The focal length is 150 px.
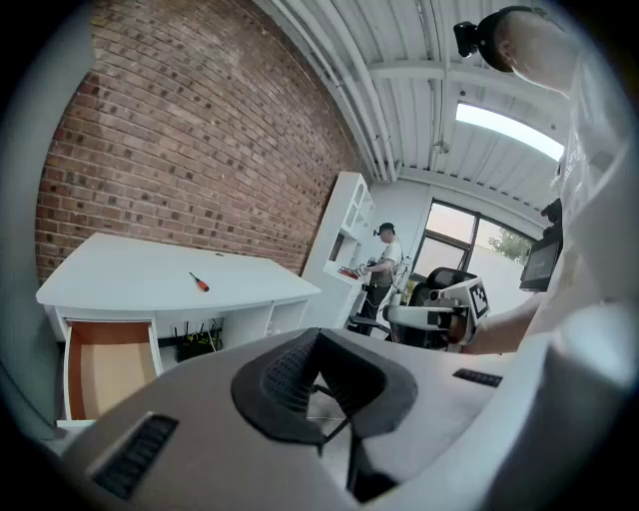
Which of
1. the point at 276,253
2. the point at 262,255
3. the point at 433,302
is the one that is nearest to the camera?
the point at 433,302

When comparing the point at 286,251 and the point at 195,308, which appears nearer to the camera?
the point at 195,308

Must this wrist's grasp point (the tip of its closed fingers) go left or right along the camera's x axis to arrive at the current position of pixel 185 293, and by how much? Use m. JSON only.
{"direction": "left", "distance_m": 0.438}

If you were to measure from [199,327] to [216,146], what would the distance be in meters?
1.225

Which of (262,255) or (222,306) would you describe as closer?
(222,306)

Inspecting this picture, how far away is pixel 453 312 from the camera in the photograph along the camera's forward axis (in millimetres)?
174

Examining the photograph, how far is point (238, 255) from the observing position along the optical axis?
40.97 inches

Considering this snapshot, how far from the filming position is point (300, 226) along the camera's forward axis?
1557mm

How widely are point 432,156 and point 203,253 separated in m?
3.228

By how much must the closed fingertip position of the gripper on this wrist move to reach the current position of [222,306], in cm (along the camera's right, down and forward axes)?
(-33.0, 11.8, 33.4)

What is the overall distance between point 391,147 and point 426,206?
1239 millimetres

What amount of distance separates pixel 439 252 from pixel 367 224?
1.605m

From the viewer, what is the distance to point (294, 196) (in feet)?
4.391

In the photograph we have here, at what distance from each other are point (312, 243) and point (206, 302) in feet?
4.896

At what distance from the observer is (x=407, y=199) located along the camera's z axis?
253.1 centimetres

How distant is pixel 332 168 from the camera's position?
1.649 meters

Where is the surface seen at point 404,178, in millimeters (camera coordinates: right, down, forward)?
(1687, -1519, 2509)

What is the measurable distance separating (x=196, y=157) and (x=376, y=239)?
257.5cm

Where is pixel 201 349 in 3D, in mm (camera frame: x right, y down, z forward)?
(-871, 702, 849)

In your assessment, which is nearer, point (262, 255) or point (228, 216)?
point (228, 216)

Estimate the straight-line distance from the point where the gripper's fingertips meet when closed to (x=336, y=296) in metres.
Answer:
1.496

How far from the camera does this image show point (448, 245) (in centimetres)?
235.6

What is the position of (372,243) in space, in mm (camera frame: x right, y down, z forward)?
(957, -227, 2539)

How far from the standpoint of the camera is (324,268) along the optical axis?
1656mm

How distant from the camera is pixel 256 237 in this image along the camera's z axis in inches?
46.01

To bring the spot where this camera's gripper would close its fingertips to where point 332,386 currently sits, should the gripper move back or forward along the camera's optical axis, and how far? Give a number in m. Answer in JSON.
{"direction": "back", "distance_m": 0.027}

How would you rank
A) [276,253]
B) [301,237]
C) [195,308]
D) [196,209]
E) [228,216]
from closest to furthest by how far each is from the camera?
1. [195,308]
2. [196,209]
3. [228,216]
4. [276,253]
5. [301,237]
